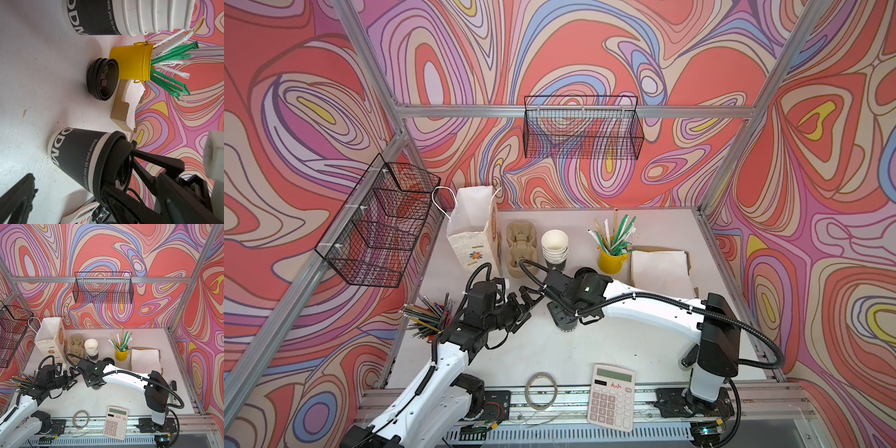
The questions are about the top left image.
| point (151, 115) or the black lid at (112, 153) farther away | Point (151, 115). |
| the black lid at (112, 153) to point (130, 49) straight line | 29 cm. |
| the black paper cup at (78, 153) distance to camera | 17 cm. |
